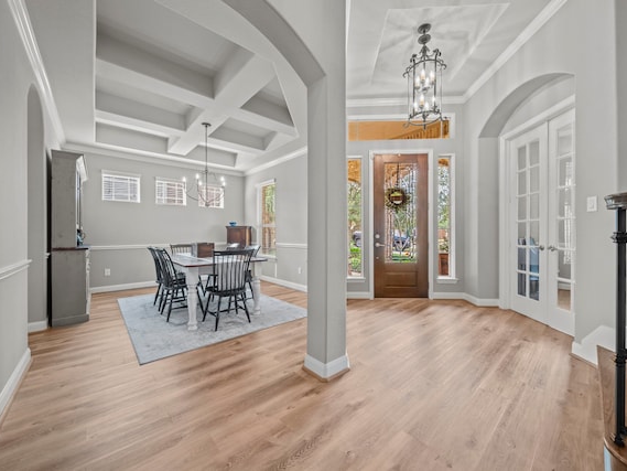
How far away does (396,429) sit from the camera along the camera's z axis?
5.06ft

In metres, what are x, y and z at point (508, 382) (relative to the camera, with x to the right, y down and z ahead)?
(1.43, 1.07, 1.99)

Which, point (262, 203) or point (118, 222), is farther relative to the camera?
point (262, 203)

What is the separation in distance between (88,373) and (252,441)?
1643mm

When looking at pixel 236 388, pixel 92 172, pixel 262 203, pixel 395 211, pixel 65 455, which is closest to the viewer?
pixel 65 455

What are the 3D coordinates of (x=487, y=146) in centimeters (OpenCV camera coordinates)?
(250, -128, 390)

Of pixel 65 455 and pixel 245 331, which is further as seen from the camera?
pixel 245 331

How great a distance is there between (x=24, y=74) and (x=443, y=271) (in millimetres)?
5266

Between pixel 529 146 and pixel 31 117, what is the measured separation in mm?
5750

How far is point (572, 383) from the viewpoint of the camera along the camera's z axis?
76.8 inches

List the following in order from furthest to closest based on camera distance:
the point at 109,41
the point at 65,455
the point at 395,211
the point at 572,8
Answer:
the point at 395,211, the point at 109,41, the point at 572,8, the point at 65,455

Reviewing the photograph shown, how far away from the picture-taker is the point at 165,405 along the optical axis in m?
1.82

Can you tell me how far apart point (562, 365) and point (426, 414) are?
1453mm

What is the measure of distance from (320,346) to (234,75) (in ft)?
10.1

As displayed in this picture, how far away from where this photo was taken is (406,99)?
437cm

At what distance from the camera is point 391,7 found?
2714 millimetres

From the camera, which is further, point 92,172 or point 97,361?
point 92,172

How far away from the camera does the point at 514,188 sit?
3.67m

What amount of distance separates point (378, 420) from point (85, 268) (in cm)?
382

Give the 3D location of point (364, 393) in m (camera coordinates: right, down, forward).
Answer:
(0.35, 1.08, 1.90)

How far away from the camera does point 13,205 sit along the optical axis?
2083 mm

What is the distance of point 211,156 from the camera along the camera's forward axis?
6.47 metres

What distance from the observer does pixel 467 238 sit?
165 inches
